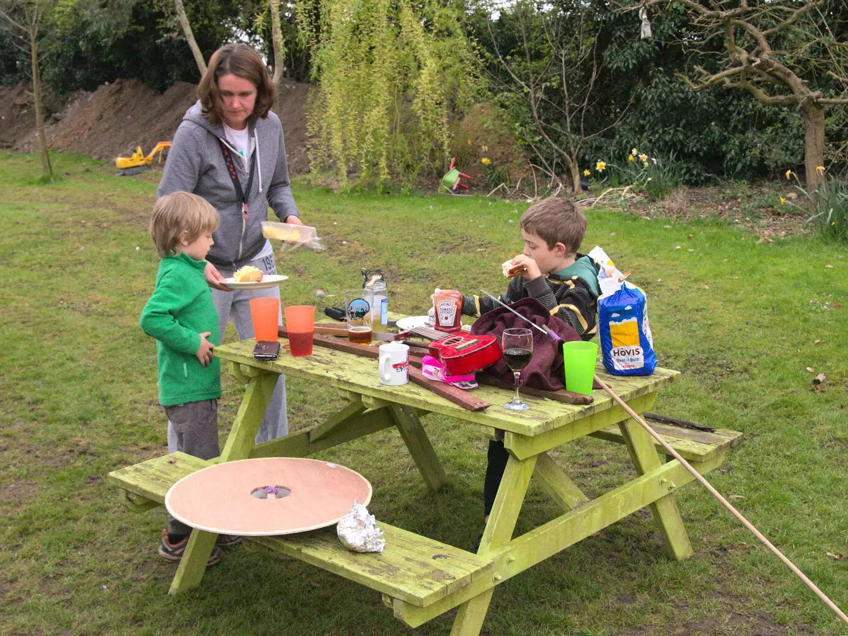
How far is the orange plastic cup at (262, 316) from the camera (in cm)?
343.2
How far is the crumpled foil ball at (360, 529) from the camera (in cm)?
264.3
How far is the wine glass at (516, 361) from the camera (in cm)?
276.2
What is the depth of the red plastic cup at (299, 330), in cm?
334.6
